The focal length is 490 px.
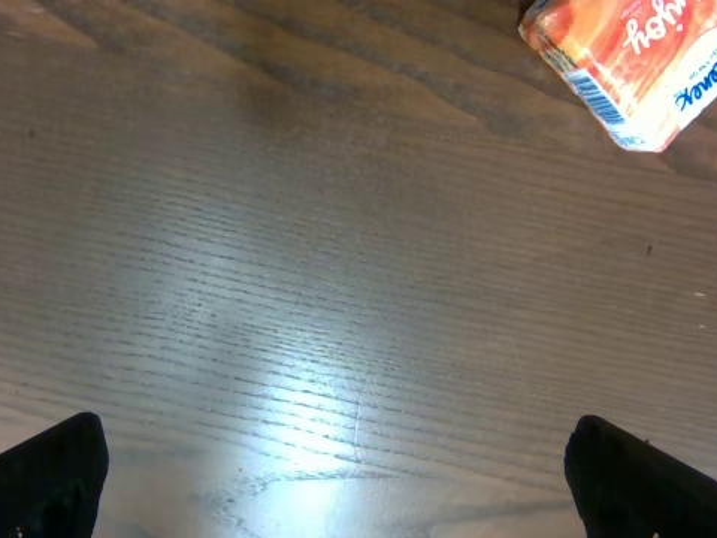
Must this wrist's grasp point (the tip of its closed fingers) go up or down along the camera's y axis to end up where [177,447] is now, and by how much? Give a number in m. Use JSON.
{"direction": "down", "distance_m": 0.059}

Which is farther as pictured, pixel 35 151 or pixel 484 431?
pixel 484 431

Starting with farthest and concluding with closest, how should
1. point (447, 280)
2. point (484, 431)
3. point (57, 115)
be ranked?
point (484, 431), point (447, 280), point (57, 115)

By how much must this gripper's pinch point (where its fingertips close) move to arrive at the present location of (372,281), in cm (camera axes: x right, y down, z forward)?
(1.2, -2.8, 13.5)

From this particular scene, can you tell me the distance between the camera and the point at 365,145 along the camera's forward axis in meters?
0.21

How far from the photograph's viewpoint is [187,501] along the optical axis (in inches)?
10.12

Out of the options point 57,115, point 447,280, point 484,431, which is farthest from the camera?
point 484,431

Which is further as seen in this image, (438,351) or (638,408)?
(638,408)

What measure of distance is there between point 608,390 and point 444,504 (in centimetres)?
10.9

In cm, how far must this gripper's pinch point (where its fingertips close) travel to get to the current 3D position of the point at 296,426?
16.4

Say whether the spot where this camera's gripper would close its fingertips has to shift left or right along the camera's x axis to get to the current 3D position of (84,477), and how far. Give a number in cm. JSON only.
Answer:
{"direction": "left", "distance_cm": 4.7}

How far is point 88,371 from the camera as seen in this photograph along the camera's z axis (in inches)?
8.96

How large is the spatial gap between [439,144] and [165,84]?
0.12m

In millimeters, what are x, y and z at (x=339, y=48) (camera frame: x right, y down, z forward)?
(-8, -90, 197)

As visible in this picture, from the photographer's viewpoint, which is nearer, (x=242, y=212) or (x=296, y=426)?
(x=242, y=212)

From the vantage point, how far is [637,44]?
0.18 metres

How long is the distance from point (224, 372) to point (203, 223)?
0.247 ft

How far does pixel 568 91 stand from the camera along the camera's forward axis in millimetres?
213

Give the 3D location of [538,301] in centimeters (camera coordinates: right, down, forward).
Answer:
(8.8, 1.6, 24.3)

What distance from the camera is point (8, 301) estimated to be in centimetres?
21.3

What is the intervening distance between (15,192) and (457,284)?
20.2 centimetres

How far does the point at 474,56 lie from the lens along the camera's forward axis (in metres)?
0.20

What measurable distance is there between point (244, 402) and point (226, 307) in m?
0.05

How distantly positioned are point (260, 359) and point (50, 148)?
0.13m

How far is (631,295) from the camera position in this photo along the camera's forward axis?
0.813 ft

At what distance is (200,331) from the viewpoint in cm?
22.8

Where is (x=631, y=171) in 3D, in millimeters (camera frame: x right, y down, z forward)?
(124, -45, 228)
